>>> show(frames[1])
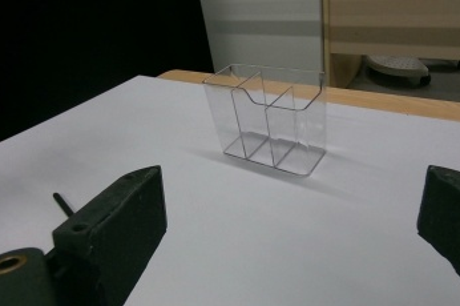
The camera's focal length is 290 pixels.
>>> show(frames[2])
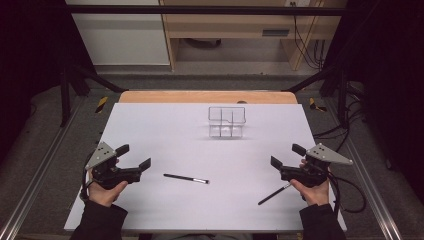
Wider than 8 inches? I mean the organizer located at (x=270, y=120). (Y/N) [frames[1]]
N.

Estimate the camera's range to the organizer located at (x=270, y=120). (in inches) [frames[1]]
11.9

